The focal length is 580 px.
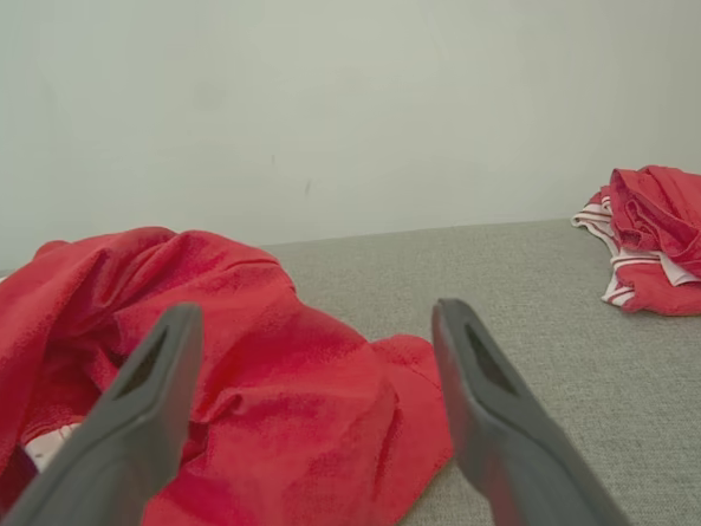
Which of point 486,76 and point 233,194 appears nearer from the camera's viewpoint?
point 486,76

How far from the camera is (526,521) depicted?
0.224ft

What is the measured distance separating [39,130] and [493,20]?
19.67 inches

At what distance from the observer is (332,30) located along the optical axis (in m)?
0.58

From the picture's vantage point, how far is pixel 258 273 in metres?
0.23

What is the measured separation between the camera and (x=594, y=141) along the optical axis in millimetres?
599

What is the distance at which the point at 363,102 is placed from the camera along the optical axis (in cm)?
60.6

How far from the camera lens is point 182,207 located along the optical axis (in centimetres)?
66.8

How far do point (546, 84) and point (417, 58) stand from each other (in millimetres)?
129

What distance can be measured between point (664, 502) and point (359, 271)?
246 millimetres

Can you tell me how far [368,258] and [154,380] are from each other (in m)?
0.35

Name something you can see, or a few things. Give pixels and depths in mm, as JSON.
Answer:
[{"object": "garment", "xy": [241, 424], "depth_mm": 214}]

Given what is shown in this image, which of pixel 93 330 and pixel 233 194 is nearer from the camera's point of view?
pixel 93 330

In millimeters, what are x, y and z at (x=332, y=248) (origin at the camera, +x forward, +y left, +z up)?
(461, 14, 12)

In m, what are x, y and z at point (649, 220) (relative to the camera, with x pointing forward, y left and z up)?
(0.361, -0.185, 0.027)

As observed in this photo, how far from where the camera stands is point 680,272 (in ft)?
1.08

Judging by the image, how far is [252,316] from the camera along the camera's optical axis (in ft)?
0.72

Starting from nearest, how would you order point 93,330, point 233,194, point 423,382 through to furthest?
point 93,330 → point 423,382 → point 233,194
